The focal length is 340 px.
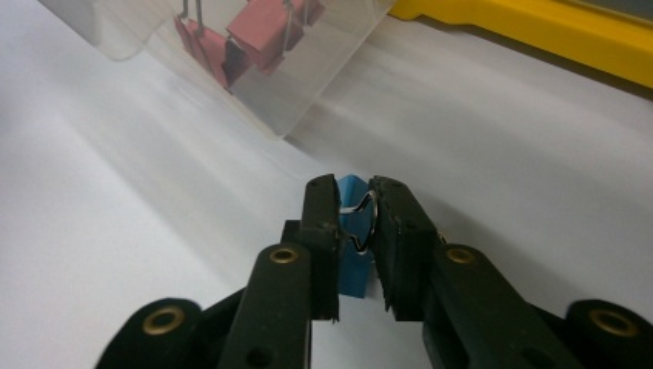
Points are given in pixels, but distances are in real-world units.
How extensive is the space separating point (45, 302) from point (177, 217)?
3.11 inches

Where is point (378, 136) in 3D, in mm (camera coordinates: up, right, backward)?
(22, 24, -152)

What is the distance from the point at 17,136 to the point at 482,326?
287mm

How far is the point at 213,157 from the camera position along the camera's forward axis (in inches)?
6.75

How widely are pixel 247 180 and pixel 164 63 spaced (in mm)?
108

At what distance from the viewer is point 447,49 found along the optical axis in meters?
0.160

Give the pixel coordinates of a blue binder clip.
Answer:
(350,231)

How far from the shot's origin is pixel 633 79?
12.1 cm

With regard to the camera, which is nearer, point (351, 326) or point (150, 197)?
point (351, 326)

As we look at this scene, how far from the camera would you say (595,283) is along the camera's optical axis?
11.1cm

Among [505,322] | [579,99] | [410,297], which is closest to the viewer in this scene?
[505,322]

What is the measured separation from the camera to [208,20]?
0.282 ft

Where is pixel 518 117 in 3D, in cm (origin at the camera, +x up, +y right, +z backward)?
(2.8, 8.0, -13.9)

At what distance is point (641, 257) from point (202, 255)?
16.7 cm

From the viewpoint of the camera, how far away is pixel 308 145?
0.160 metres

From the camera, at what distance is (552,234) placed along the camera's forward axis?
12.0 centimetres

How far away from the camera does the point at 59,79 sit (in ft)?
0.756
